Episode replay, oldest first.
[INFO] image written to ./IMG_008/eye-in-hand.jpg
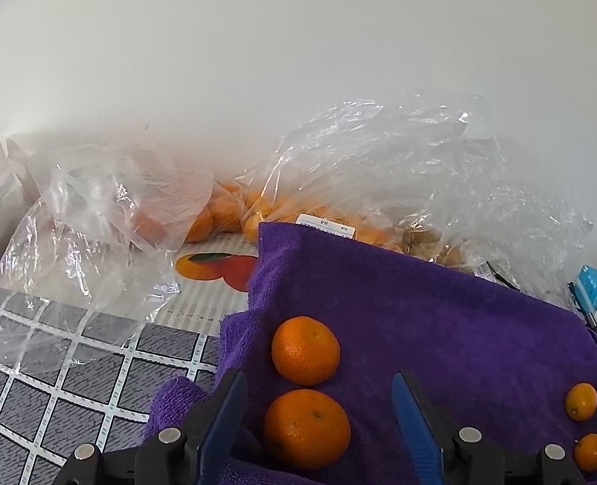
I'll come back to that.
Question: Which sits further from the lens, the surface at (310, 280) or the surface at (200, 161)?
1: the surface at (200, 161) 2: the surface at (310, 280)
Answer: 1

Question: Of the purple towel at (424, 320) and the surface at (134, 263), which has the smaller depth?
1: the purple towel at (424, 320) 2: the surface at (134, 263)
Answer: 2

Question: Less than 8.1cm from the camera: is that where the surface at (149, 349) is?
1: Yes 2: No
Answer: 2

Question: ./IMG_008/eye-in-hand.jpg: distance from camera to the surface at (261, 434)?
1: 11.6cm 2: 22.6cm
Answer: 1

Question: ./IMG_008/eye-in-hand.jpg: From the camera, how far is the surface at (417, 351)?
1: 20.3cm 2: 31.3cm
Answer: 1

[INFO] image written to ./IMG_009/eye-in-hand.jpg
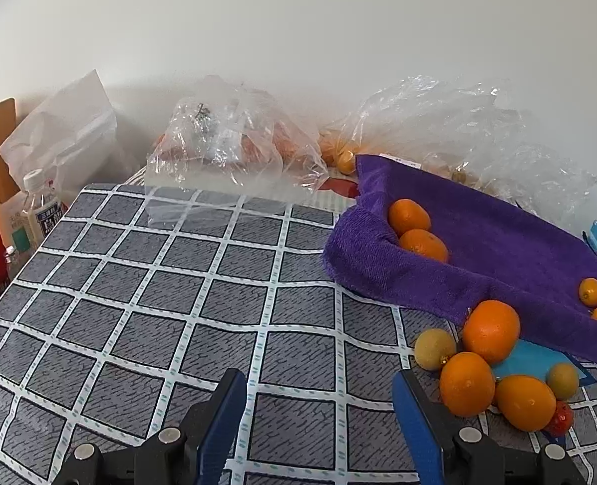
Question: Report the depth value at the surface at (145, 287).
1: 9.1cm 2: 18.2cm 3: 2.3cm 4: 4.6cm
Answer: 2

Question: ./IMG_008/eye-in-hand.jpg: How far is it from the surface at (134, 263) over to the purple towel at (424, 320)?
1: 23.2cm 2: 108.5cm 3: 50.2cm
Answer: 1

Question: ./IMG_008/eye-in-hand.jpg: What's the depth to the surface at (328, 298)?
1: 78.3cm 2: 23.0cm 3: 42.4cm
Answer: 2

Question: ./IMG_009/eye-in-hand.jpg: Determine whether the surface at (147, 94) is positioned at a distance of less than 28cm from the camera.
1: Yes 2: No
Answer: 2

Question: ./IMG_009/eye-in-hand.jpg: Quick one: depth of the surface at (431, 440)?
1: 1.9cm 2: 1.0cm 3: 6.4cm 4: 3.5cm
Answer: 3

